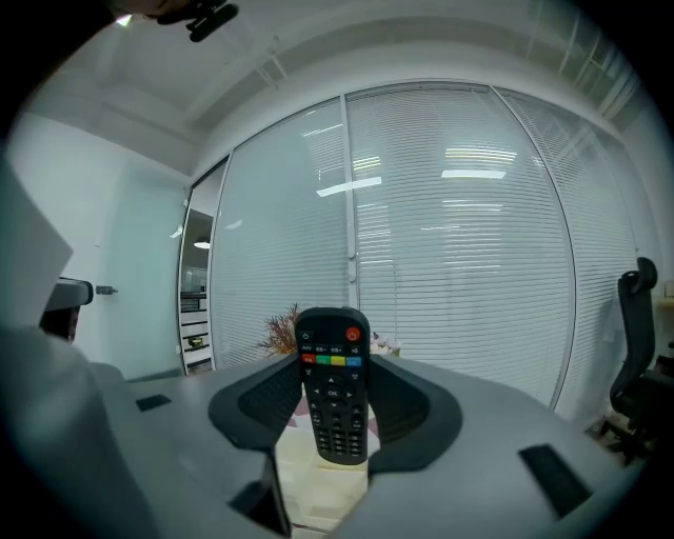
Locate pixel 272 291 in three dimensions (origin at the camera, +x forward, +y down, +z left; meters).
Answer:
(0.787, 0.087, 0.335)

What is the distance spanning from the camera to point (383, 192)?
2.061ft

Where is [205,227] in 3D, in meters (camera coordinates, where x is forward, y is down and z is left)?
(2.117, -0.757, 2.141)

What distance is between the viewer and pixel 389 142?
63.4 centimetres

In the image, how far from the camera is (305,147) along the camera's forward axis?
31.77 inches

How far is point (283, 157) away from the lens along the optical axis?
2.817 feet

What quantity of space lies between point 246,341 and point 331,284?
0.637 m

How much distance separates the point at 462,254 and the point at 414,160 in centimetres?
46.2

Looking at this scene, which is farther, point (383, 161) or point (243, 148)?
point (243, 148)

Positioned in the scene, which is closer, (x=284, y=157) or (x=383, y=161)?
(x=383, y=161)

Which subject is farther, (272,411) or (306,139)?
(306,139)

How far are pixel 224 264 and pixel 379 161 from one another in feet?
3.639

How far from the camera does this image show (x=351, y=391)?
0.091m

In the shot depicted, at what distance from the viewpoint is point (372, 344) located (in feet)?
1.310

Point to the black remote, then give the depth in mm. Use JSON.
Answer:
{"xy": [332, 385], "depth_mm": 92}

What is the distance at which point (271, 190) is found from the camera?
0.859m

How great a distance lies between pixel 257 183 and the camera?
91.3 cm

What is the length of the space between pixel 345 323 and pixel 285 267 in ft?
2.386
